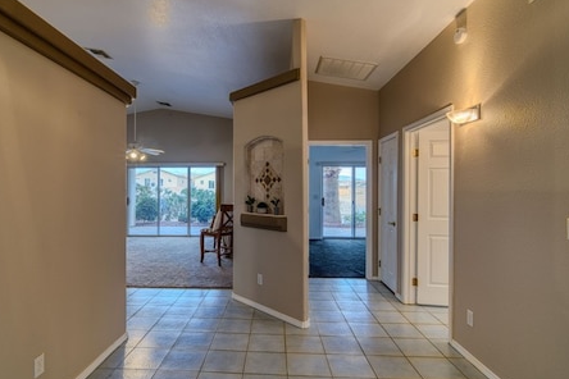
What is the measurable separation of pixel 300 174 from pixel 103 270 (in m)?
1.90

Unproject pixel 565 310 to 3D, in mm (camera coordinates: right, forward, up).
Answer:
(1455, 1691, -634)

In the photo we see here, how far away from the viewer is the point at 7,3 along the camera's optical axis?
4.14ft

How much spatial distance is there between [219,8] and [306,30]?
34.5 inches

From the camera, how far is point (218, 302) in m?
3.41

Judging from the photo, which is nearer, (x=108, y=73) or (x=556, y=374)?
(x=556, y=374)

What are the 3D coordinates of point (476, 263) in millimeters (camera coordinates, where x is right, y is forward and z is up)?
(1442, 2399, -563)

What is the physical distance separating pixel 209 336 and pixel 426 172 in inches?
113

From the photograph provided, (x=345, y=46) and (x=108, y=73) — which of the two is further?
(x=345, y=46)

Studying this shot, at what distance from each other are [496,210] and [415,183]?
4.44 feet

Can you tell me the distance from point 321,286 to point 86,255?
3.03m

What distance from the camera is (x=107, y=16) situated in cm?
277

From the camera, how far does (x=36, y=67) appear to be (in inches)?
59.3

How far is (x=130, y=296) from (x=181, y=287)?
0.65 m

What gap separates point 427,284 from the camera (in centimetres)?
354

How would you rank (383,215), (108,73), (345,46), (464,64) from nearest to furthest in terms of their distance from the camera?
1. (108,73)
2. (464,64)
3. (345,46)
4. (383,215)

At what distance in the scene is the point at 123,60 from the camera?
4.03m

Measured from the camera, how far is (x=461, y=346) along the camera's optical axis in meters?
2.55

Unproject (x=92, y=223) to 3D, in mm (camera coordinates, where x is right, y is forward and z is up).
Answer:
(-1424, 2027, -250)

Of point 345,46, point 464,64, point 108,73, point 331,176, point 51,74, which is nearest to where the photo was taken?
point 51,74

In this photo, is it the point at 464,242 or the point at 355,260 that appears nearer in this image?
the point at 464,242

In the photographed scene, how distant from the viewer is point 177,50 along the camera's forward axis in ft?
11.8

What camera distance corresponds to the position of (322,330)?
2.82 m
